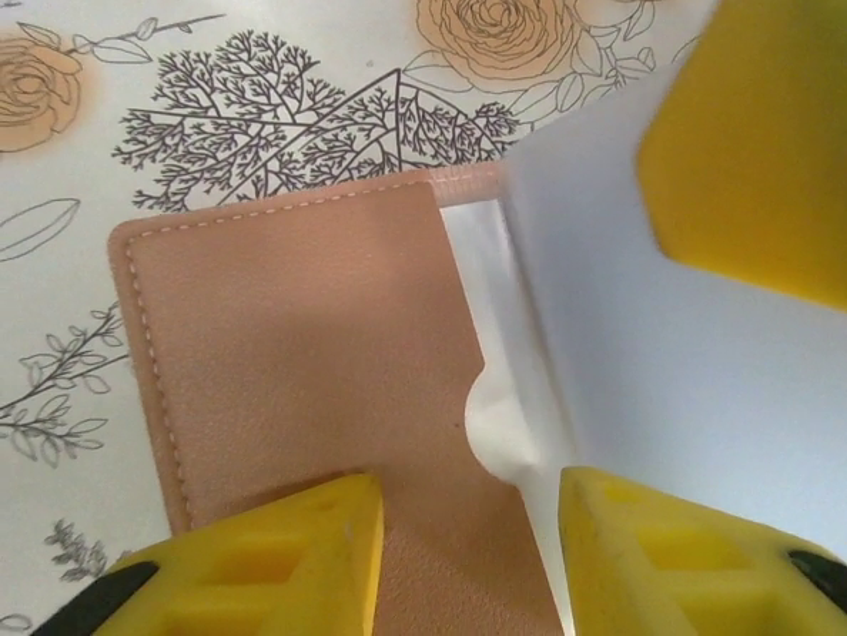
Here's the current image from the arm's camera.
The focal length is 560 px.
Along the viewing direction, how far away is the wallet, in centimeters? 9.8 cm
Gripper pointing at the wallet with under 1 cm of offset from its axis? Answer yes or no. no
